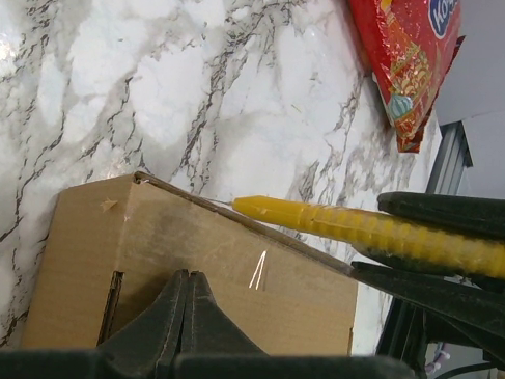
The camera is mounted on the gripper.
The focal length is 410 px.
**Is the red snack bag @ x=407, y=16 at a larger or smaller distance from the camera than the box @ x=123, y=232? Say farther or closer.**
farther

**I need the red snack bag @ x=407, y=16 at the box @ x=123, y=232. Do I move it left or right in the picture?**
left

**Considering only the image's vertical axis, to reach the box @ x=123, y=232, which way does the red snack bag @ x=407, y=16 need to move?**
down

